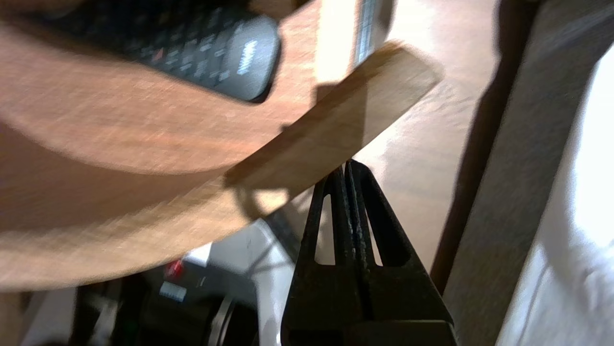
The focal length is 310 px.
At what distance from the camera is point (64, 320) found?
544mm

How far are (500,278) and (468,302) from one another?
0.092 m

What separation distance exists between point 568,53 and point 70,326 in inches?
34.31

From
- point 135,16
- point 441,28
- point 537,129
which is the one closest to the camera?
point 135,16

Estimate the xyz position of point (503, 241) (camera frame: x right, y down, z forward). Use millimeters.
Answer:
(260, 87, 402)

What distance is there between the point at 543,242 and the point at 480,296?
15.0 centimetres

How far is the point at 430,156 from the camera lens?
651mm

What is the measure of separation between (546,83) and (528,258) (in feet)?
0.766

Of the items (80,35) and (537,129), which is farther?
(537,129)

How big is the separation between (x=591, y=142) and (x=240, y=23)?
1.106 feet

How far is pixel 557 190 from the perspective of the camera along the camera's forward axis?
311 millimetres

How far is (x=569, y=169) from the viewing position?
30.3 centimetres

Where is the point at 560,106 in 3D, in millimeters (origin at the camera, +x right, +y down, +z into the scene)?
(299, -81, 358)

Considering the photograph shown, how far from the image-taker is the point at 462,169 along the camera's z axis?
0.637m

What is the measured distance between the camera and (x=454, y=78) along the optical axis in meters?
0.622

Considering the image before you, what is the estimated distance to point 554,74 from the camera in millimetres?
390

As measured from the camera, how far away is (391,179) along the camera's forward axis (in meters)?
0.669

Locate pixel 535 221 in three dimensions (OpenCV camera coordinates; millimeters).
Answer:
(260, 53, 347)

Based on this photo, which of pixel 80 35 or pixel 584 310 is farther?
pixel 584 310

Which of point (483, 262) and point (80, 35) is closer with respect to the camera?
point (80, 35)

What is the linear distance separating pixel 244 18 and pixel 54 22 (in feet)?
0.386

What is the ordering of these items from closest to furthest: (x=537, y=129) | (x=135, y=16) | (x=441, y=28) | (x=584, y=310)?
1. (x=135, y=16)
2. (x=584, y=310)
3. (x=537, y=129)
4. (x=441, y=28)

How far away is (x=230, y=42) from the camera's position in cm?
17.1
